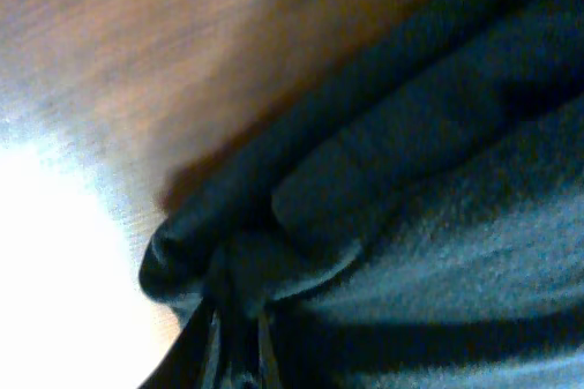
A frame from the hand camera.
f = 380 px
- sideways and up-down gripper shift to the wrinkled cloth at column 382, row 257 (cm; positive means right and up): [+3.8, +1.0]
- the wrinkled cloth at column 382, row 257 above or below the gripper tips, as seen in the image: above
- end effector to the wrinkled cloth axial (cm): 1.0
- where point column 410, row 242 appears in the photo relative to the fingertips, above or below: above
